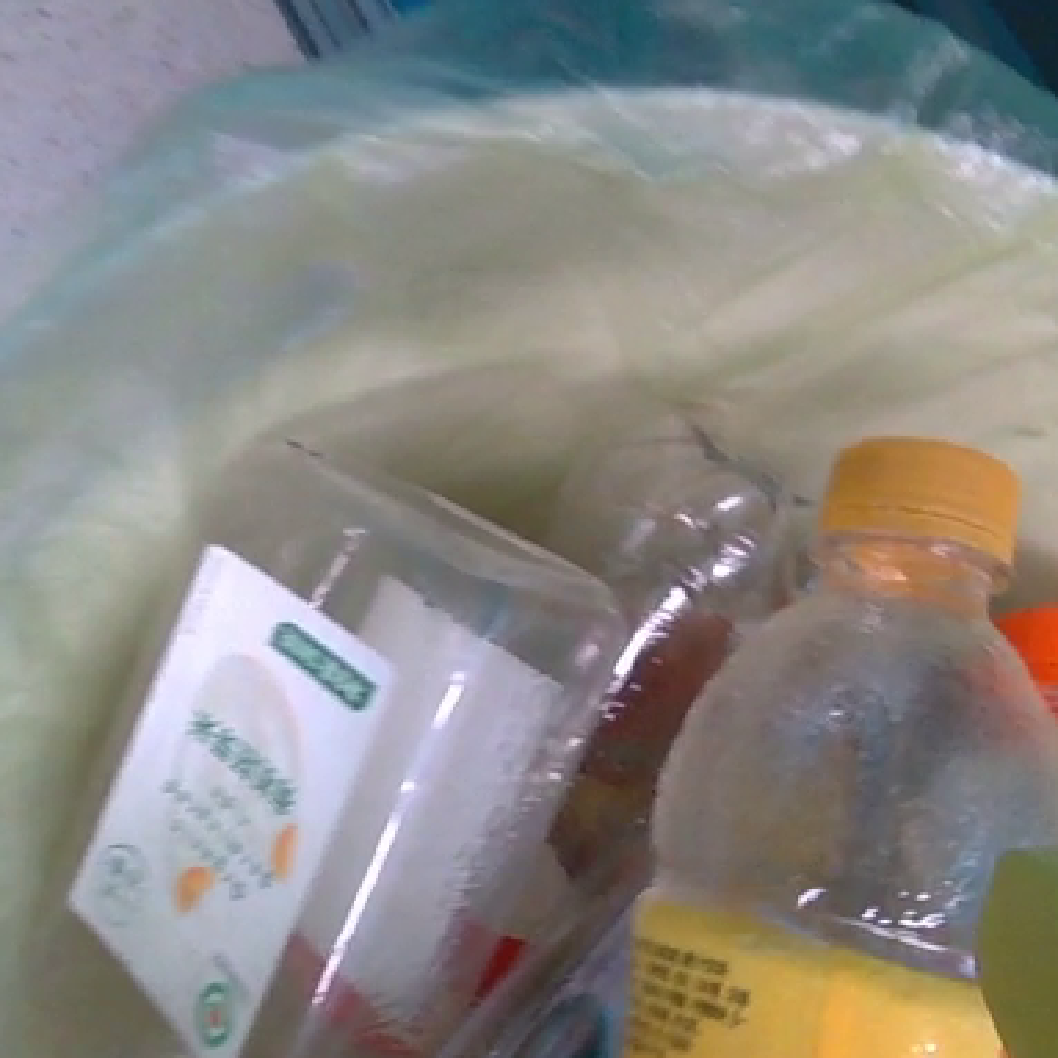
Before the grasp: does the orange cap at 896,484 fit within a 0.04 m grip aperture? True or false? True
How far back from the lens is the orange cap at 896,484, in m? 0.176 m
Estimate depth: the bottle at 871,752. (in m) 0.153 m
